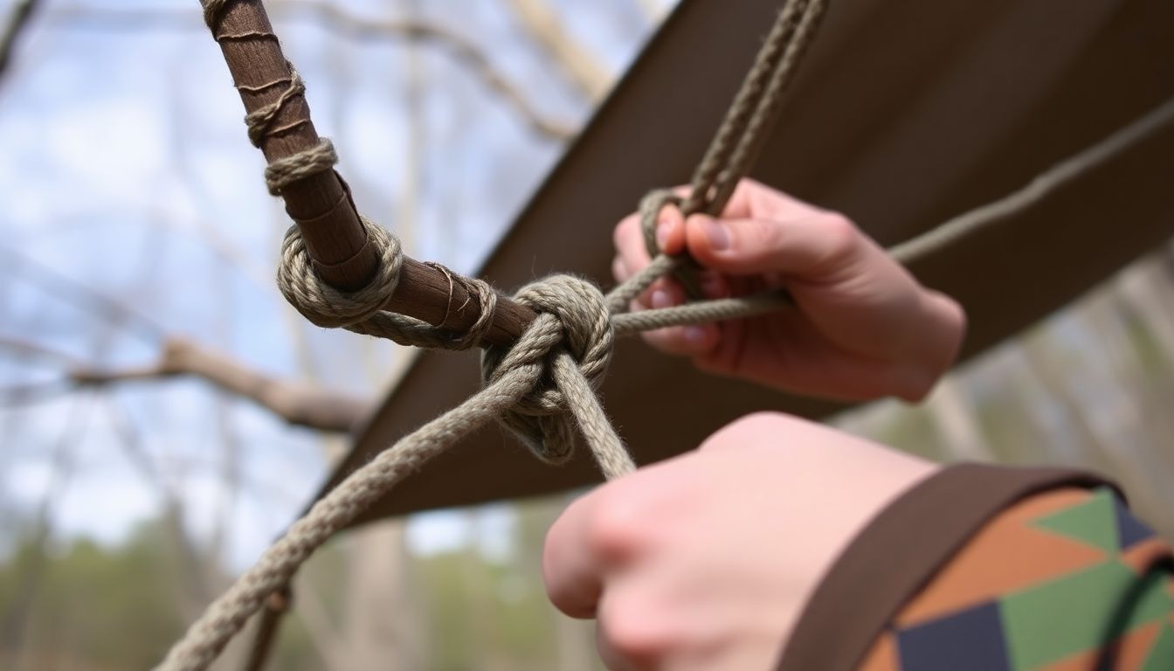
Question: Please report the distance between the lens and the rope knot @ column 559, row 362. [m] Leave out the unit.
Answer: 0.361

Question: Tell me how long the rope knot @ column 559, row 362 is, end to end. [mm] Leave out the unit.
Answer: 60

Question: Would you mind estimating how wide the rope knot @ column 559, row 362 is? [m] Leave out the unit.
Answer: 0.040

